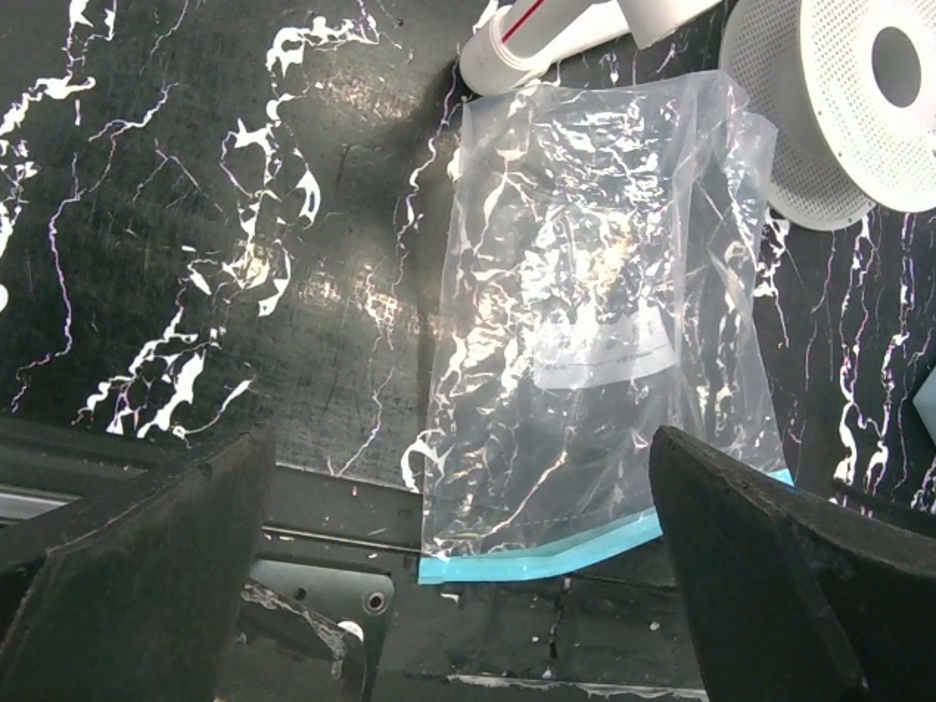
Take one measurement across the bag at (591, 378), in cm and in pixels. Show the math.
Real span ≈ 28.8 cm
Edge pixels: (582, 90), (598, 559)
Span in pixels = √((598 - 582)² + (559 - 90)²) = 469 px
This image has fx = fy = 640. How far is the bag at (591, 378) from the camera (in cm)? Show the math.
Depth = focal length × real span / span in pixels = 640 × 28.8 / 469 = 39.3 cm
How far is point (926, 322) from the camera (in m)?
0.548
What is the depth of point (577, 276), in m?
0.395
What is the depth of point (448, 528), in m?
0.359
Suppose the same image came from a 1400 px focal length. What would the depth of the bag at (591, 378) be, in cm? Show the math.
Depth = focal length × real span / span in pixels = 1400 × 28.8 / 469 = 86.0 cm
